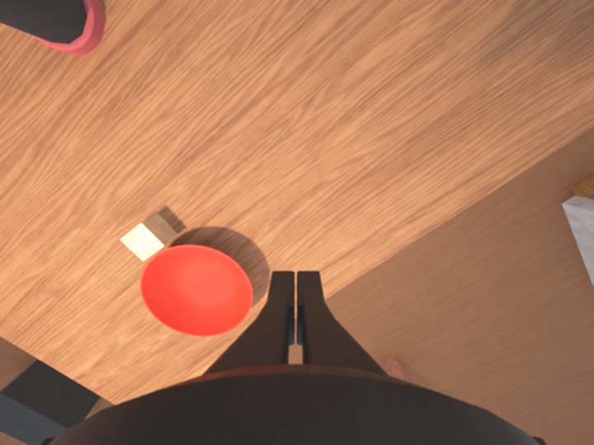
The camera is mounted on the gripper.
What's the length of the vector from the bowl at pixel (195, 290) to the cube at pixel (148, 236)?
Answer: around 139mm
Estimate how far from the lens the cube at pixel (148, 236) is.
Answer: around 350mm
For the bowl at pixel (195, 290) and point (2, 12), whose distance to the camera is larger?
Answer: the bowl at pixel (195, 290)
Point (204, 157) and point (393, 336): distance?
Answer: around 1451mm
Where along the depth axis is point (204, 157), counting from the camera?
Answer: around 356mm
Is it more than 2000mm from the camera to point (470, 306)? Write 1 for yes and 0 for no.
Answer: 0
